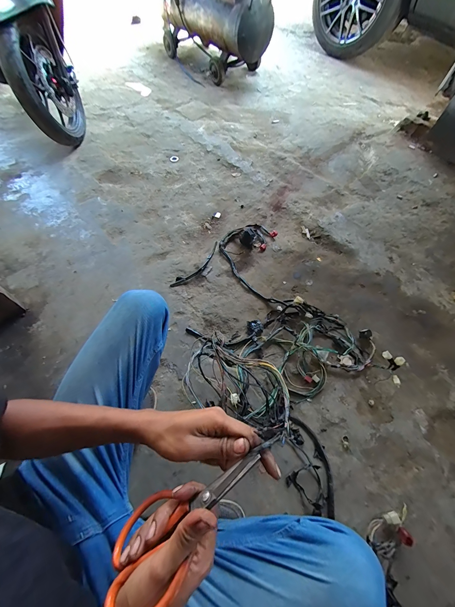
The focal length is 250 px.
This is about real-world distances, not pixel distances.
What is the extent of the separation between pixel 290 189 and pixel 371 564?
1.31 metres

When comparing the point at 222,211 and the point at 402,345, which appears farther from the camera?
the point at 222,211

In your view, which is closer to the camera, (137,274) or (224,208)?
(137,274)

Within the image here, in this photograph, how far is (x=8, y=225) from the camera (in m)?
1.06

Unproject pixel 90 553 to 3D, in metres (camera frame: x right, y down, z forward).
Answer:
(-0.198, 0.362, 0.368)

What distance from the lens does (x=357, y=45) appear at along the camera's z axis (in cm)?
190.3

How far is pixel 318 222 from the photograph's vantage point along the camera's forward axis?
1.13 metres

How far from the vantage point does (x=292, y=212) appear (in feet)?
3.89

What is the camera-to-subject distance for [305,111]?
1615 mm

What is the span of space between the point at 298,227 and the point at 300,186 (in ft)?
0.93

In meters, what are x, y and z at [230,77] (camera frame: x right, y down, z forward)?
(0.018, -1.609, 1.807)

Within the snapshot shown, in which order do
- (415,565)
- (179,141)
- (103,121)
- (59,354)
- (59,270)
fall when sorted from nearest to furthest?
(415,565) < (59,354) < (59,270) < (179,141) < (103,121)

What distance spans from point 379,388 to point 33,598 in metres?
0.86

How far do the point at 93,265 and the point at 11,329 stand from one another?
13.18 inches

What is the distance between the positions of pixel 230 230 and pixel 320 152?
79.3cm

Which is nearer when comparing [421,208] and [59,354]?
[59,354]

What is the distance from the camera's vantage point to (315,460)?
2.221 feet

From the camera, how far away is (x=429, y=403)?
2.543ft

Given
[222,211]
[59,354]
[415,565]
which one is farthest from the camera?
[222,211]

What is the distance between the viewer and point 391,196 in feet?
4.07

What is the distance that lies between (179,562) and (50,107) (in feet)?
6.31

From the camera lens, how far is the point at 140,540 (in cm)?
25.7

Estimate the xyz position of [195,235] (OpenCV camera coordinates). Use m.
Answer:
(-0.138, -0.294, 1.103)
